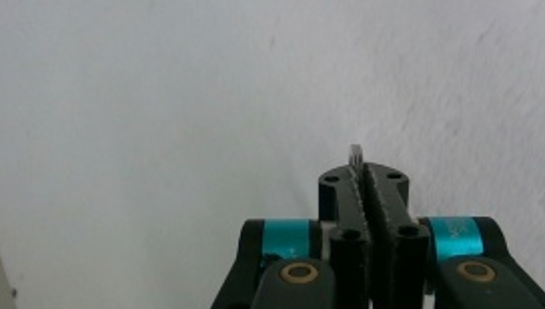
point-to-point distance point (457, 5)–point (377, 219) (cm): 10.2
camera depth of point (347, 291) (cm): 7.8
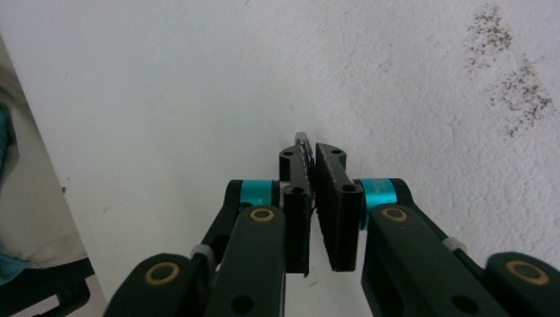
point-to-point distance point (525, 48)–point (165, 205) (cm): 17.2
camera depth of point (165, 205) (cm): 14.1
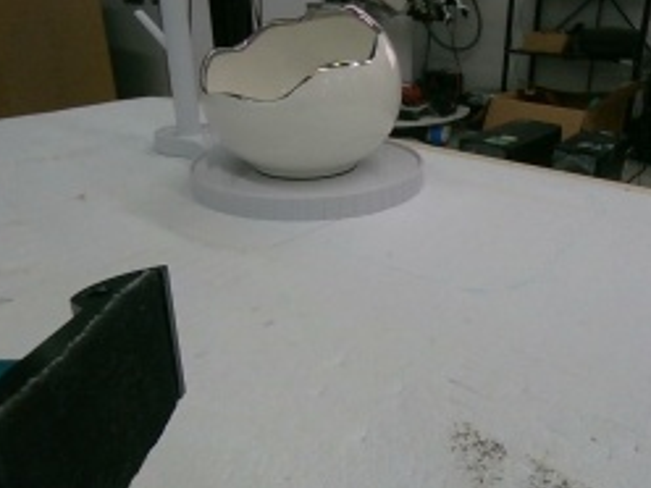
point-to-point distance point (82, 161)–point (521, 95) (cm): 277.5
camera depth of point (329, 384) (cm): 20.8
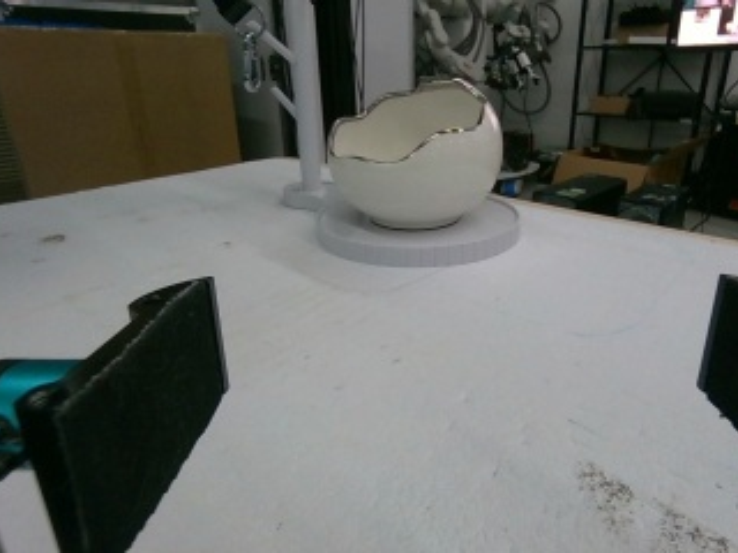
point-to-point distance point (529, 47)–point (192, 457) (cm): 345.6
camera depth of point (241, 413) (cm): 21.3
